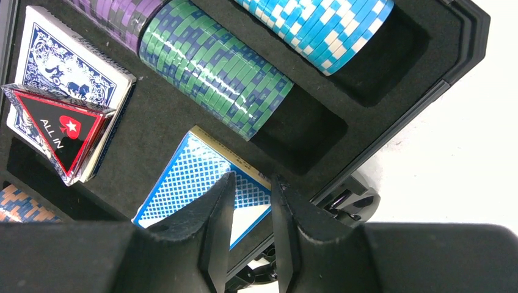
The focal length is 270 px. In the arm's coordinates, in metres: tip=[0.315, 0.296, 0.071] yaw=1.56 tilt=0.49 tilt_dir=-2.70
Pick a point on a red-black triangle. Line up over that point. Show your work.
Red-black triangle: pixel (67, 126)
Spot straight below the gripper: (251, 178)
Gap right in the image ~ -0.111 m
Gap up in the image ~ 0.024 m
Image right, in the arm's axes = (cos(yaw), sin(yaw)) = (cos(1.56), sin(1.56)) = (0.011, 1.000)
Image up, in the arm's axes = (-sin(yaw), cos(yaw)) = (-1.000, 0.011)
Move = gap right * image right + gap up * image up = -0.111 * (0.011, 1.000) + 0.024 * (-1.000, 0.011) = (-0.025, -0.111) m
Target = tip + move = (0.315, 0.296) + (-0.025, -0.111) = (0.290, 0.185) m
Distance to move = sqrt((-0.025)**2 + (-0.111)**2) = 0.114 m
Already lined up (within 0.02 m)? 0.114 >= 0.02, so no
